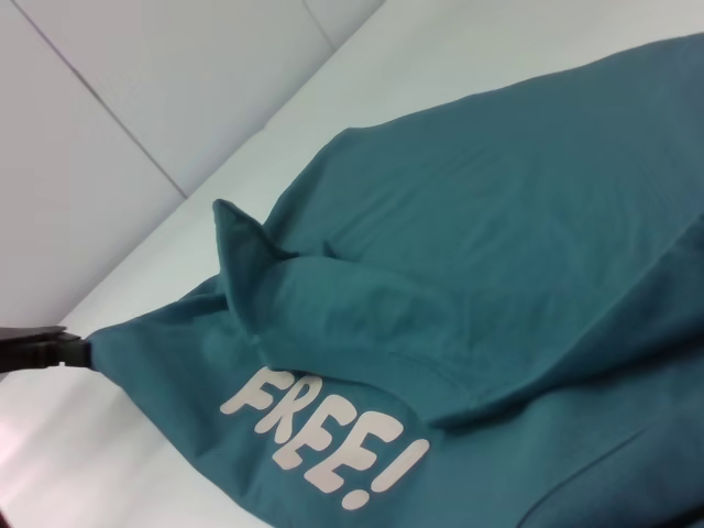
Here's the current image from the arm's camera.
What depth does the camera see the spot at x=123, y=25 at? No need to be exact.
Answer: 0.95 metres
Which is farther from the spot the photo was taken from, the spot at x=53, y=74 or the spot at x=332, y=57?
Answer: The spot at x=332, y=57
What margin of depth does the spot at x=157, y=85 have over the spot at x=637, y=20? No need to be exact.
Answer: 0.44 metres
How far do you reckon the spot at x=157, y=85 is from the spot at x=53, y=74? No need to be exact.
Answer: 0.14 metres
Compute the depth of the spot at x=128, y=114 in camera coordinates. No need to be exact.
Answer: 0.97 metres
Guess how far the spot at x=272, y=32 is from the lens. No need to be exact.
Answer: 1.10 metres
How much is the distance from the spot at x=128, y=114 to the spot at x=637, y=20? No need to be exact.
Answer: 0.70 metres
